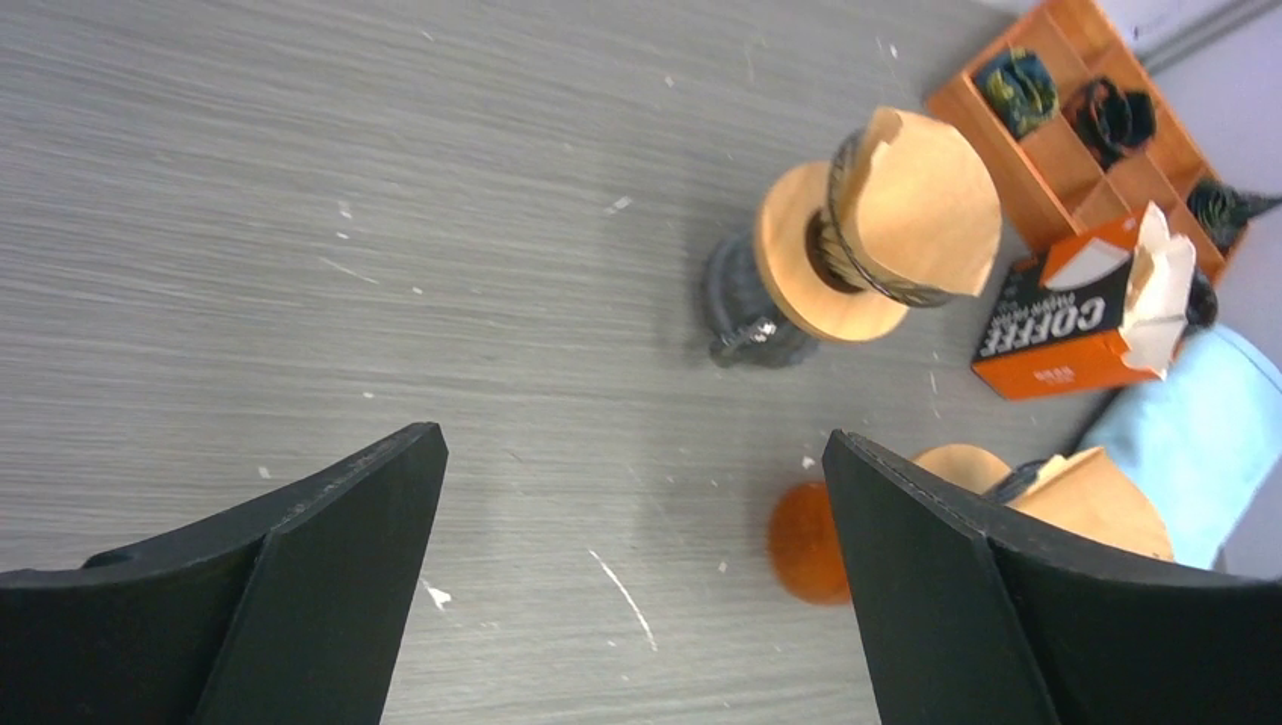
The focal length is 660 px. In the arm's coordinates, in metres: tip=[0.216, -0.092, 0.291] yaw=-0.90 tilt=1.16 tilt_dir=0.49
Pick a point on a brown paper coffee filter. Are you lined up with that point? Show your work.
Brown paper coffee filter: pixel (919, 207)
Going straight down, the gripper lands at: (463, 501)
Offset right in the picture ≈ 0.200 m
Offset up in the picture ≈ 0.146 m
Picture right, in the arm's axes = (cos(yaw), sin(yaw)) = (cos(-0.90), sin(-0.90)) = (0.622, -0.783)
Picture up, in the arm's axes = (-sin(yaw), cos(yaw)) = (0.783, 0.622)
Move = offset right × picture right + offset up × picture up = 0.200 × (0.622, -0.783) + 0.146 × (0.783, 0.622) = (0.239, -0.066) m
Goal = tip + move = (0.216, -0.092) + (0.239, -0.066) = (0.455, -0.158) m
Length of the move = √(0.239² + (-0.066)²) = 0.248 m
Lined up (within 0.02 m)? 0.248 ≥ 0.02, so no
